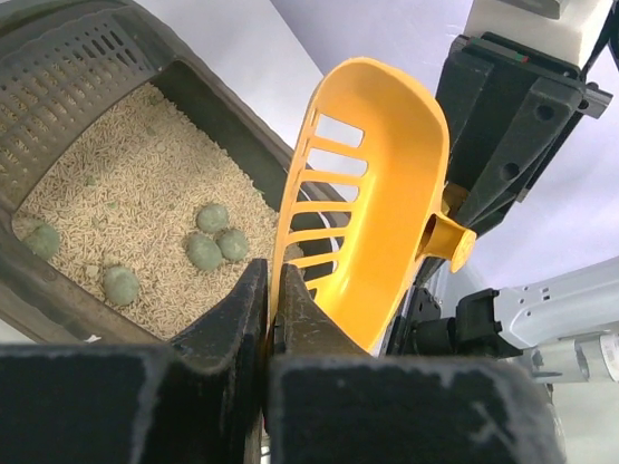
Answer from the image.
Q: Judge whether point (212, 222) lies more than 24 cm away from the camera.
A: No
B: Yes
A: B: Yes
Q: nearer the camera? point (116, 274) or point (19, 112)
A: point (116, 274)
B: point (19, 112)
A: B: point (19, 112)
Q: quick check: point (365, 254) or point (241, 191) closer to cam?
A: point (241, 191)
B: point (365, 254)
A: B: point (365, 254)
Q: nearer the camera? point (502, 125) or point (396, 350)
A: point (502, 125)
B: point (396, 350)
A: A: point (502, 125)
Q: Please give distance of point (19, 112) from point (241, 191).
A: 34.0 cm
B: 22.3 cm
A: B: 22.3 cm
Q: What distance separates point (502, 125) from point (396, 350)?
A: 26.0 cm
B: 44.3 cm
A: B: 44.3 cm
